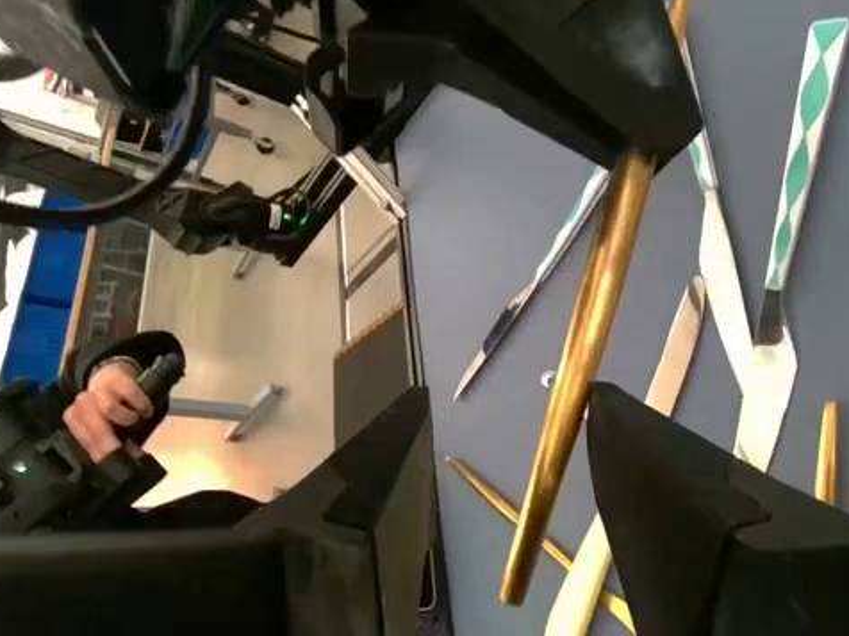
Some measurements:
**Question:** In a frame centered on the green-and-white patterned handle at (x=828, y=32) with image x pointing right, is the x coordinate of the yellow knife handle at (x=591, y=585) positive or negative?
**Answer:** negative

**Question:** If this image were a map with north pointing down, which of the green-and-white patterned handle at (x=828, y=32) or the yellow knife handle at (x=591, y=585) would lie further north?
**Answer:** the yellow knife handle

**Question:** If the yellow knife handle at (x=591, y=585) is dragged toward the green-and-white patterned handle at (x=828, y=32), which side of the yellow knife handle at (x=591, y=585) leads, right or left?
**Answer:** right

